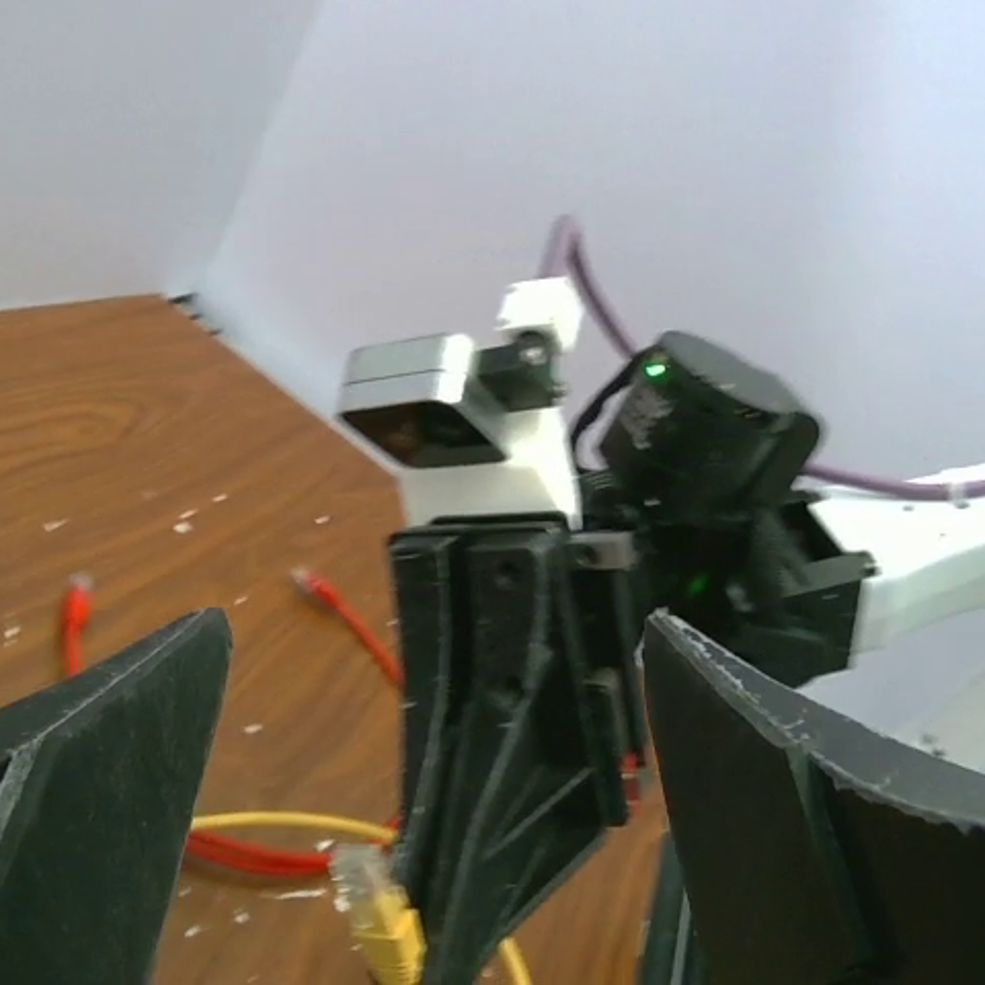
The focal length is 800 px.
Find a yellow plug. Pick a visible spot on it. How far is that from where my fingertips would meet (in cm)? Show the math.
Where the fingertips would meet: at (432, 631), depth: about 14.8 cm
Yellow plug: at (384, 922), depth: about 18.7 cm
Forward = object depth - fingertip depth = 18.7 - 14.8 = 3.9 cm
Right of the fingertips: about -1.4 cm
Down from the fingertips: about 7.6 cm
Distance = sqrt(forward^2 + right^2 + down^2) = sqrt(3.9^2 + (-1.4)^2 + 7.6^2) = 8.7 cm
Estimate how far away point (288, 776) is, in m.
0.478
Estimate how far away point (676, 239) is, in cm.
73.1
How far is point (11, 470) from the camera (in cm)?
54.6
